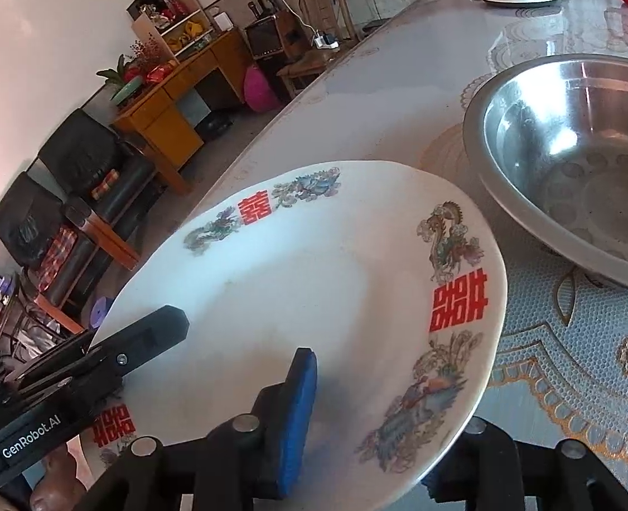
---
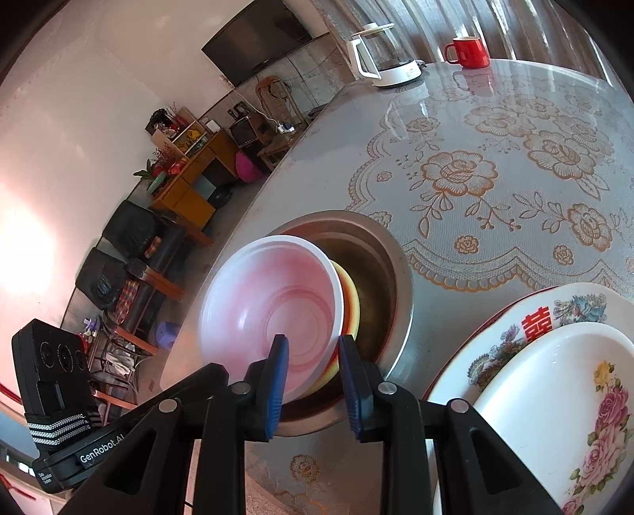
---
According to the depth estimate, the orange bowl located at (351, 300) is 0.145 m from the camera.
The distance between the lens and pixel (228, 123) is 2.283 m.
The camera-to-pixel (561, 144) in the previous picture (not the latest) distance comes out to 0.168 m.
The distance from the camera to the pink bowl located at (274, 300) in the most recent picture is 0.190 m.
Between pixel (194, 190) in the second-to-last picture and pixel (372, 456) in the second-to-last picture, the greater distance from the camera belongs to pixel (194, 190) in the second-to-last picture.
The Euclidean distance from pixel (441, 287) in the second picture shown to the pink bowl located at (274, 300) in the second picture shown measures 0.132 m.
